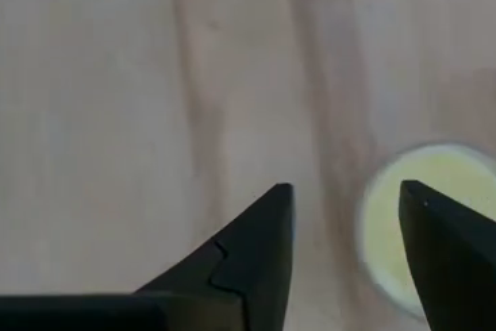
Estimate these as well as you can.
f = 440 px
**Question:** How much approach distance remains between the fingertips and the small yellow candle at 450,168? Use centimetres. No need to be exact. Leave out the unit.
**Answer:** 5

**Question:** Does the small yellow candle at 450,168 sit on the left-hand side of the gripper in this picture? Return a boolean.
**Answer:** false

